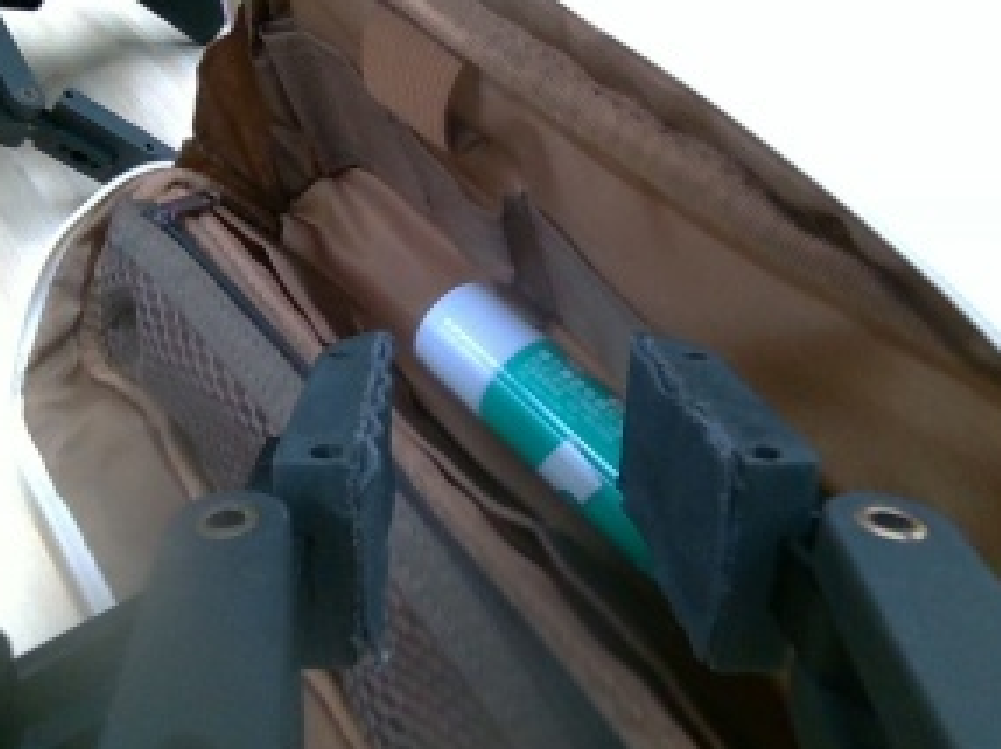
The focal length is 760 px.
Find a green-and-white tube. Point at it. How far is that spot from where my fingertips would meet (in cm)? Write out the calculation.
Where the fingertips would meet: at (503, 393), depth ≈ 11.2 cm
Green-and-white tube: at (526, 393), depth ≈ 17.6 cm
Forward = object depth - fingertip depth = 17.6 - 11.2 = 6.4 cm
Right of the fingertips ≈ 1.0 cm
Down from the fingertips ≈ 0.4 cm
Total distance = √(forward² + right² + down²) = √(6.4² + 1.0² + 0.4²) = 6.5 cm
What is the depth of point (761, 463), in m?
0.07
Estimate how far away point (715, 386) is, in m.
0.09
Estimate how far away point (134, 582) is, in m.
0.18
